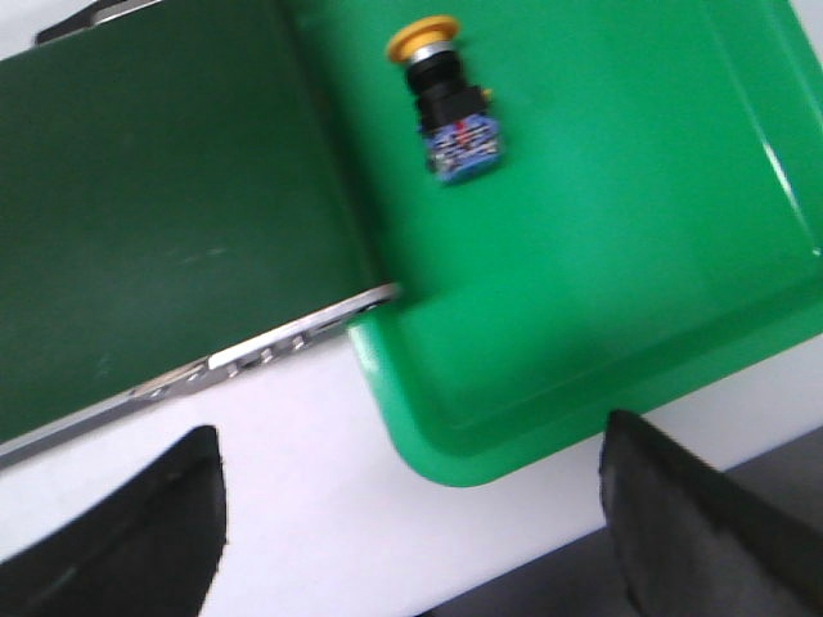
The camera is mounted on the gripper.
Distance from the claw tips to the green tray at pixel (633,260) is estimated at 24.6 cm.
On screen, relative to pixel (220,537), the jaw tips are higher.
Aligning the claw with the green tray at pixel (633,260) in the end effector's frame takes 11.2 cm right and 2.8 cm down.
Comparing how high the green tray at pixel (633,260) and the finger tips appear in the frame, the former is higher.
